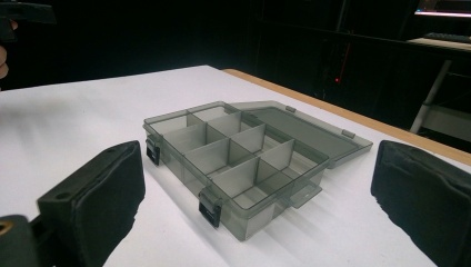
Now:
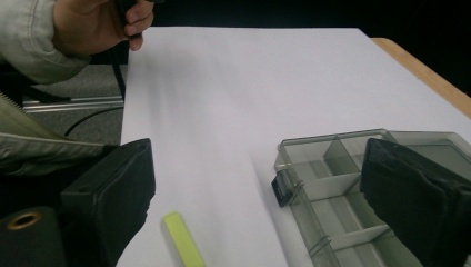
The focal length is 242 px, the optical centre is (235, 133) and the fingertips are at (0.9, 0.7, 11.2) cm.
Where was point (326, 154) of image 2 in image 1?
[187, 125]
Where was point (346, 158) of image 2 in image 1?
[203, 125]
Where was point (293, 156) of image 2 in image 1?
[160, 130]
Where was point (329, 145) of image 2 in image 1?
[185, 118]
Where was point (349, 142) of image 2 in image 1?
[201, 114]
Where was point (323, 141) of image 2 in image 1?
[180, 117]
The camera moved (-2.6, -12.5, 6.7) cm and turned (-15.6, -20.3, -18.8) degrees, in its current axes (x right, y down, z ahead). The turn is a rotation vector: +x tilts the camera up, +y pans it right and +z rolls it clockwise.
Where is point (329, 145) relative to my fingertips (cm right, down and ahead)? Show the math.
Same point in image 1: (185, 118)
Lens distortion: small
Without the rotation = (185, 118) rotated by (15.6, 20.3, 18.8) degrees = (290, 48)
Disparity in y = 48 - 145 = -97 px
Pixels from centre = 48 - 133 = -85 px
Depth = (focal length × move down - pixels from centre × move ahead) / disparity = (242 × (-12.5) - (-85) × 6.7) / (-97) = (-3025 - (-569.5)) / (-97) = -2455.5 / (-97) = 25.3 cm
Right of the camera = (x - centre x) × depth / focal length = (329 - 235) × 25.3 / 242 = 9.8 cm
Down from the camera = (y - centre y) × depth / focal length = (145 - 133) × 25.3 / 242 = 1.3 cm
From the fingertips = (right, down, depth) - fingertips = (9.8, 1.3, 25.3) - (0.9, 0.7, 11.2) = (8.9, 0.6, 14.1) cm
Would closing now pinch that exact spot? no
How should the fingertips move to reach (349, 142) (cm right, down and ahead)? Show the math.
Same point in image 1: (201, 114)
Lens distortion: small
Without the rotation = (201, 114) rotated by (15.6, 20.3, 18.8) degrees = (308, 48)
Disparity in y = 48 - 142 = -94 px
Pixels from centre = 48 - 133 = -85 px
Depth = (focal length × move down - pixels from centre × move ahead) / disparity = (242 × (-12.5) - (-85) × 6.7) / (-94) = (-3025 - (-569.5)) / (-94) = -2455.5 / (-94) = 26.1 cm
Right of the camera = (x - centre x) × depth / focal length = (349 - 235) × 26.1 / 242 = 12.3 cm
Down from the camera = (y - centre y) × depth / focal length = (142 - 133) × 26.1 / 242 = 1.0 cm
From the fingertips = (right, down, depth) - fingertips = (12.3, 1.0, 26.1) - (0.9, 0.7, 11.2) = (11.4, 0.3, 14.9) cm
Would closing now pinch that exact spot? no
